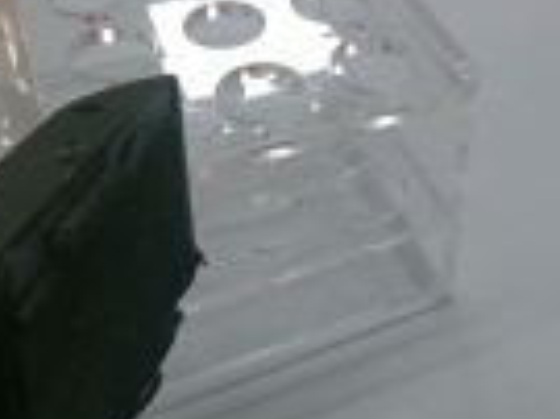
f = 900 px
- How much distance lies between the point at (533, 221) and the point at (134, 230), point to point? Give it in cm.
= 18.0
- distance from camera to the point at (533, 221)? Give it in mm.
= 245
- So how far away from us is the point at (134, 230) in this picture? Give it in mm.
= 86
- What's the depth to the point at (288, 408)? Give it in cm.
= 21.3
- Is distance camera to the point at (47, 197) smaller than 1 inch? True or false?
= False
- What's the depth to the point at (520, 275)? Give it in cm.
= 23.3
